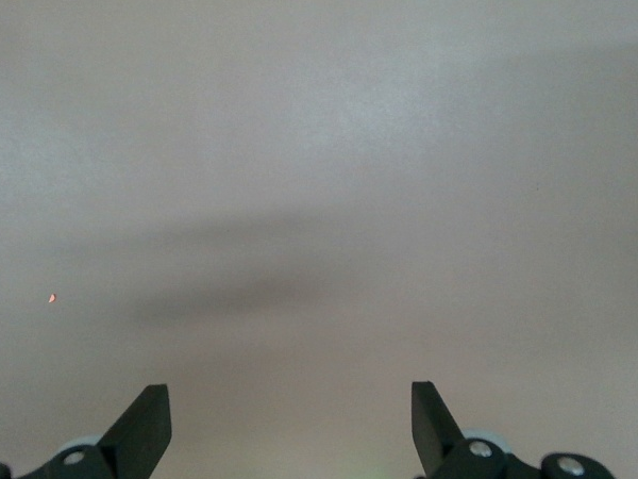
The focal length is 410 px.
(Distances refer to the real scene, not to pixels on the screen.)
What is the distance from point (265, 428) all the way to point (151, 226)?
1.205 ft

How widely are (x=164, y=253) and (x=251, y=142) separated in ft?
0.691

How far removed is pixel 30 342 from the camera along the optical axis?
0.637 meters

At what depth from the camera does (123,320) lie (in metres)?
0.631

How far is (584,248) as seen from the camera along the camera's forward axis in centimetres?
60.6

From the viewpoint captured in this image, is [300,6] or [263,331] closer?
[300,6]

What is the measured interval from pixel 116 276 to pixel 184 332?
0.133 m

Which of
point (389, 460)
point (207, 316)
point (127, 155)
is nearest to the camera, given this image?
point (127, 155)

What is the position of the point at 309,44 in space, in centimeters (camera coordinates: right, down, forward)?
(-1.2, -26.4, 55.5)

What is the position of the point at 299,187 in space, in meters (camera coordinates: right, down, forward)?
(-0.028, -0.074, 0.591)

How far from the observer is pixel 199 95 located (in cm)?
56.8

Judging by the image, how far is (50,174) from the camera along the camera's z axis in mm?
589

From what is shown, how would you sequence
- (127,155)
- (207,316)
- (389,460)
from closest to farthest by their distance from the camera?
(127,155)
(207,316)
(389,460)

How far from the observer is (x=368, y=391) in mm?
651

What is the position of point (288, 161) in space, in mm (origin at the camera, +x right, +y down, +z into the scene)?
(-43, -111, 584)

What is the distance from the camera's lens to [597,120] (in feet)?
1.875

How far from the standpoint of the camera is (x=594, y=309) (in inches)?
24.56

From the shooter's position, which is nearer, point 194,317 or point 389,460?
point 194,317

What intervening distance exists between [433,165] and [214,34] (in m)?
0.351

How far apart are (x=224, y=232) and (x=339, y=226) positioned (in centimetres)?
16.8

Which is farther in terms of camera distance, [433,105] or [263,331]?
[263,331]

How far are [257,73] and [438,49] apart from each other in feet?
0.814

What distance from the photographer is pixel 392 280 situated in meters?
0.617
